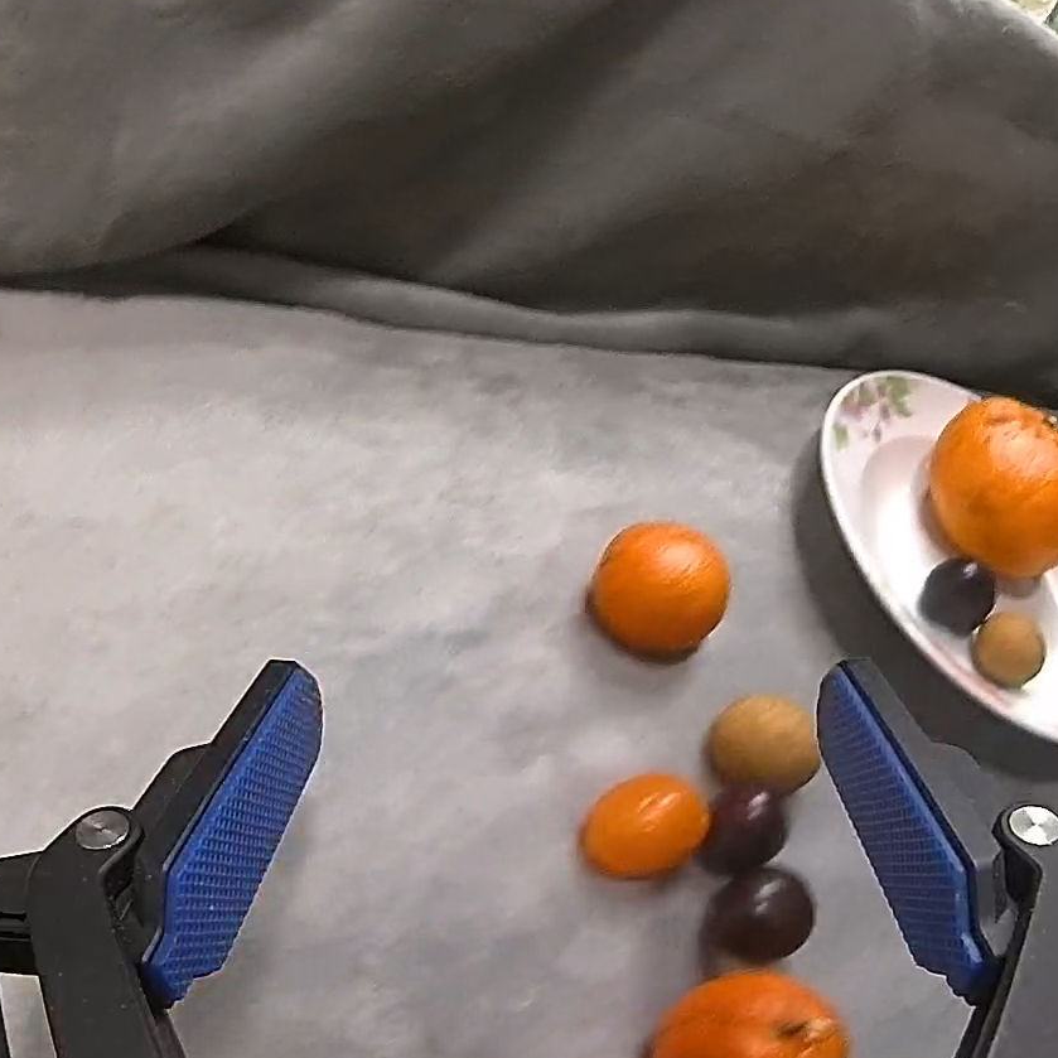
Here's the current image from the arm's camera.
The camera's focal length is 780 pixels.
To retreat from the small brown round fruit near [1011, 639], should a gripper at the image's centre head left or right in the picture?
A: left
B: right
Answer: A
If I put my fingers on the left side of the small orange near [661, 578], from the camera's view, are they between the small orange near [661, 578] and the large orange near [1011, 481]?
A: no
B: yes
Answer: A
If I stand where the camera is, which way do I move my hand to go from the small brown round fruit near [1011, 639] to the small orange near [661, 578], left or right?
A: left
B: right
Answer: A
With sorted(objs, key=lambda o: o.x), would the large orange near [1011, 481] appear before or after a detection at the image's centre column?
A: after
B: before
Answer: A
